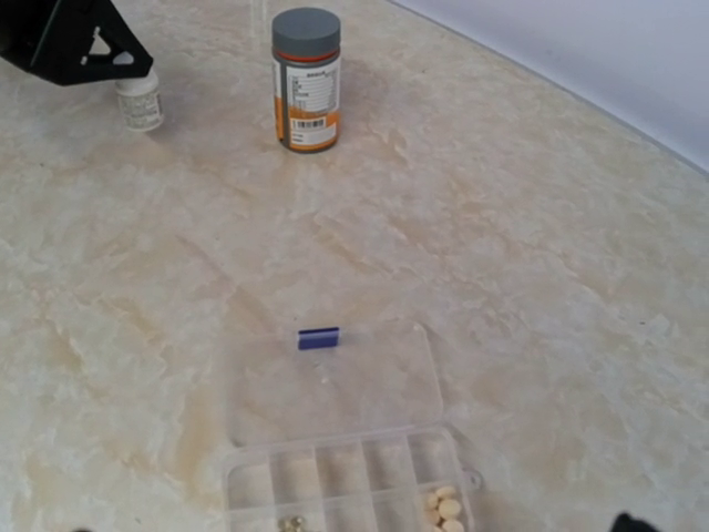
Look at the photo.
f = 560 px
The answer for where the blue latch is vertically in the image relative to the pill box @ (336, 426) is up.
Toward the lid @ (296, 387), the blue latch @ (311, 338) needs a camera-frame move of 9mm to the left, 29mm down and 4mm back.
